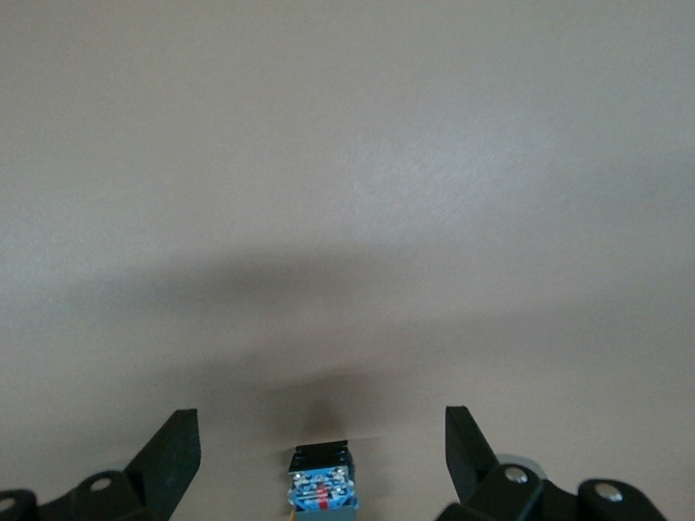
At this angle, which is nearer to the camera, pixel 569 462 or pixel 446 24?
pixel 446 24

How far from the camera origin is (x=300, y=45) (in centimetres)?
23.3

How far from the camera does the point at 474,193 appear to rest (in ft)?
0.784

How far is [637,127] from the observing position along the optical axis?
0.235 m

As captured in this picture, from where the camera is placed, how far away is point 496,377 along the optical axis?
24.8 cm

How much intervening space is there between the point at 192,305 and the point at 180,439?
0.407ft

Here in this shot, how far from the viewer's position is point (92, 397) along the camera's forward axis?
252mm

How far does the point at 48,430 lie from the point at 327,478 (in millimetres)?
175

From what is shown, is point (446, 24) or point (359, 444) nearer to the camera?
point (446, 24)

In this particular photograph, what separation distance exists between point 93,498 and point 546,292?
0.230m

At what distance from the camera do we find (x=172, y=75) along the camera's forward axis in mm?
236

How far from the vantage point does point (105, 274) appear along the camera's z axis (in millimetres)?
246

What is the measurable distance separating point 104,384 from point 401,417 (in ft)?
0.590

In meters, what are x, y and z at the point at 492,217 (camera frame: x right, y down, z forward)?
(0.081, -0.026, 0.240)

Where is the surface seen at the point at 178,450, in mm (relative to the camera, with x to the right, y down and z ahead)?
(-54, 60, 132)

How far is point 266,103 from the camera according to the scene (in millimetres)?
236

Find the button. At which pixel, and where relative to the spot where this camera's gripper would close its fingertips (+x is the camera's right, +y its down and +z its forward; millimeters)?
(323, 504), offset (-4, 71, 61)
